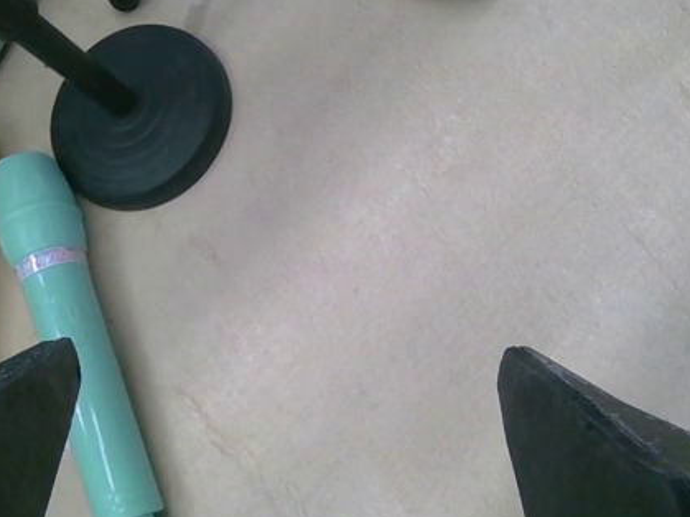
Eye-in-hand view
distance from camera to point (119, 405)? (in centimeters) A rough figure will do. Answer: 34cm.
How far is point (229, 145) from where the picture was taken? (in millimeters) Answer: 387mm.
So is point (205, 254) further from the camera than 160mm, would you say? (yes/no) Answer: Yes.
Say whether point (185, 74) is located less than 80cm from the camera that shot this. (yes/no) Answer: Yes.
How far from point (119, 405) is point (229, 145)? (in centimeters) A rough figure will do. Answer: 15cm.
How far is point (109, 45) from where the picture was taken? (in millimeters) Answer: 403mm.
